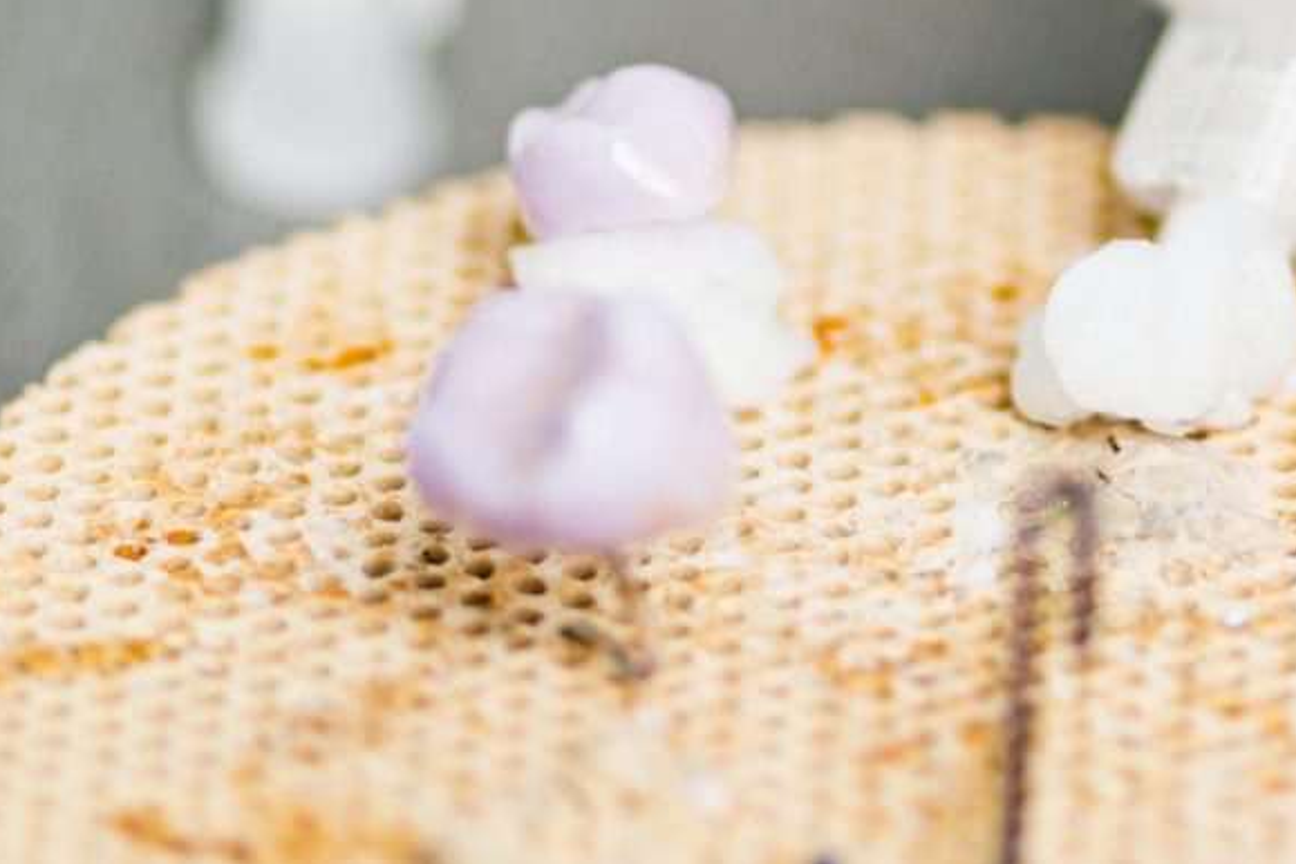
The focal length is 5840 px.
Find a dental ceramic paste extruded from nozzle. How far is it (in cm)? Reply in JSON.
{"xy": [1167, 325], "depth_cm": 19.9}
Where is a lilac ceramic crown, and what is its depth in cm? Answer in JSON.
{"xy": [571, 426], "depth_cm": 18.6}
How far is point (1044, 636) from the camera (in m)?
0.19
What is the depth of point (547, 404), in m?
0.19
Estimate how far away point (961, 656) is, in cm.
19.1
